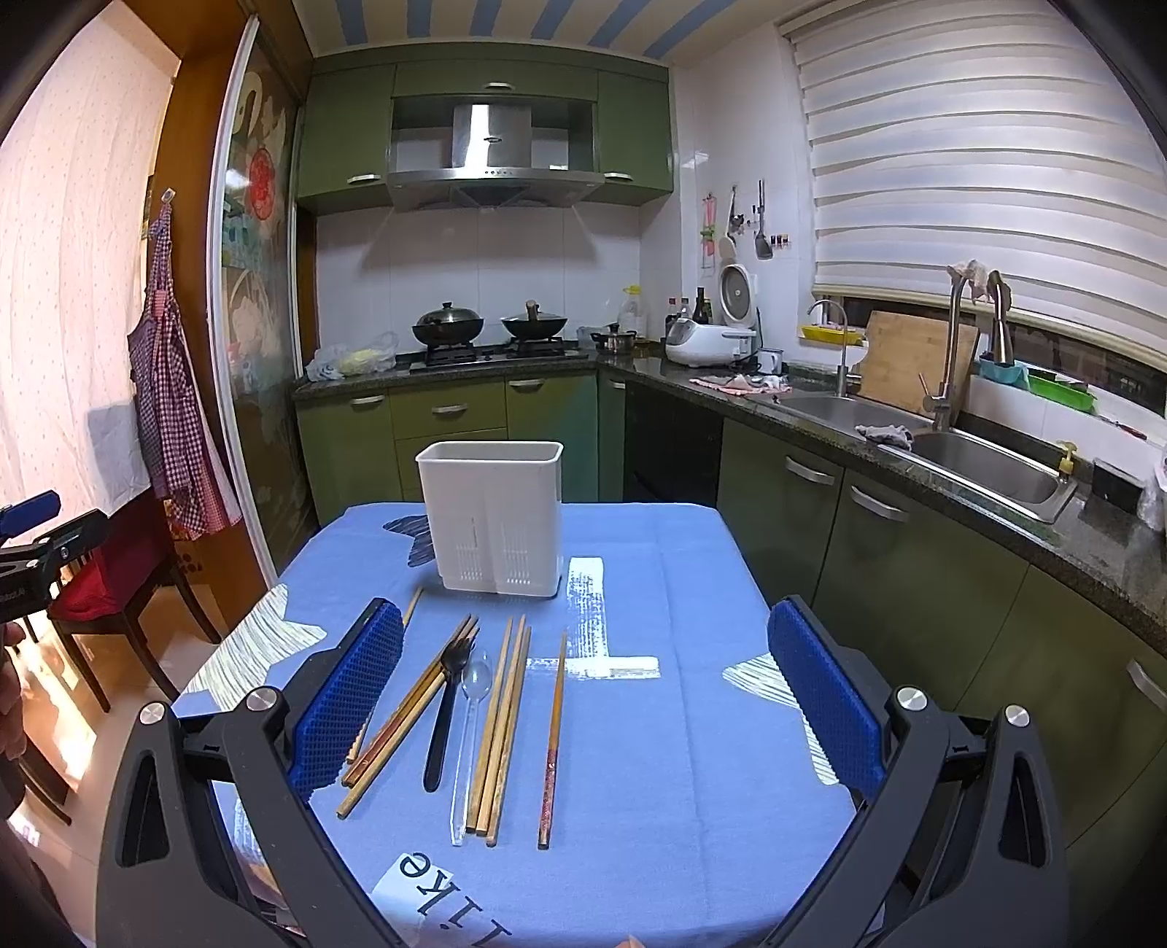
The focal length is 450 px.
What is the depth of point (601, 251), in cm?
222.1
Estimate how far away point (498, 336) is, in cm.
220.7
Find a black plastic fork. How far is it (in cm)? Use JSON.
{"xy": [447, 707], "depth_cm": 32.4}
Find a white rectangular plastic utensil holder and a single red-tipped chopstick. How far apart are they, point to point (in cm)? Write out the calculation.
White rectangular plastic utensil holder: pixel (500, 526), depth ≈ 44.5 cm
Single red-tipped chopstick: pixel (553, 737), depth ≈ 30.1 cm
Offset in the image plane ≈ 16.1 cm
Depth offset = 44.5 − 30.1 = 14.4 cm
Distance = √(offset in the image plane² + depth offset²) = √(16.1² + 14.4²) = 21.6 cm
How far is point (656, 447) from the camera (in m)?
1.469
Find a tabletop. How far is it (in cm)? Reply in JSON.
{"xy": [694, 765], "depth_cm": 27.2}
